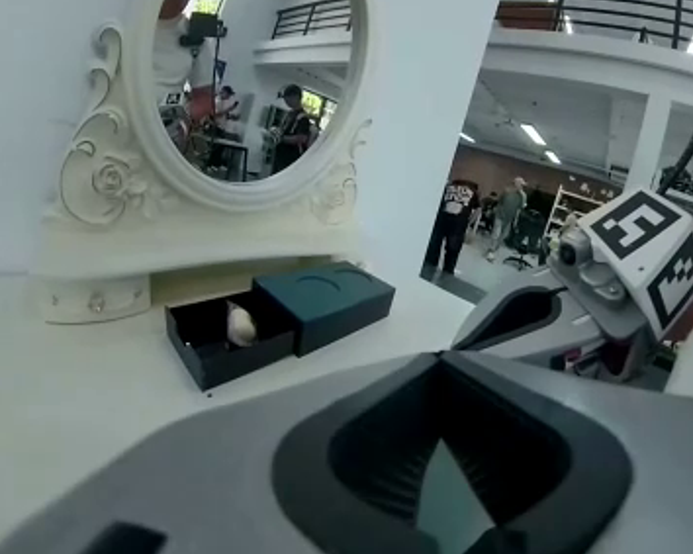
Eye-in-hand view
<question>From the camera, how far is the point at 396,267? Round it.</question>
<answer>1.22 m</answer>
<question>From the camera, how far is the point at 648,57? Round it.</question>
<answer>1.20 m</answer>
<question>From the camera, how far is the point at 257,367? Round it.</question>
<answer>0.44 m</answer>
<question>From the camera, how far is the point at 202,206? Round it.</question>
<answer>0.57 m</answer>
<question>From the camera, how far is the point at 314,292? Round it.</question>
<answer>0.55 m</answer>
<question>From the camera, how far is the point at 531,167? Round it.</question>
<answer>4.28 m</answer>
